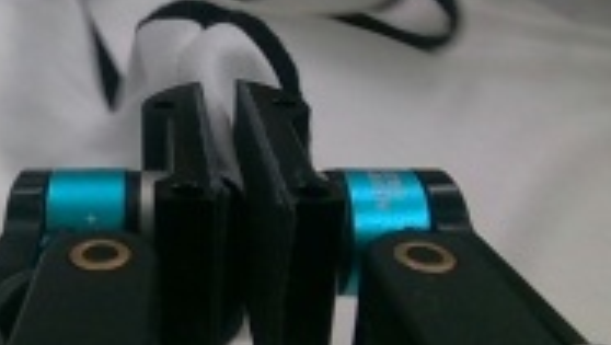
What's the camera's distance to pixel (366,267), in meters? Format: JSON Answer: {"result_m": 0.078}
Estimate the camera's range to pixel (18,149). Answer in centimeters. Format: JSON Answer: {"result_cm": 18.1}
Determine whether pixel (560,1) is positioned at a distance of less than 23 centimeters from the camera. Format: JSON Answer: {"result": false}
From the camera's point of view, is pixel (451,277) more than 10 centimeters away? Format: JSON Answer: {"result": false}
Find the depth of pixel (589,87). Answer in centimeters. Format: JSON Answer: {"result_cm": 31.7}
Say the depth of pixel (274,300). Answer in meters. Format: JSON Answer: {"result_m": 0.088}
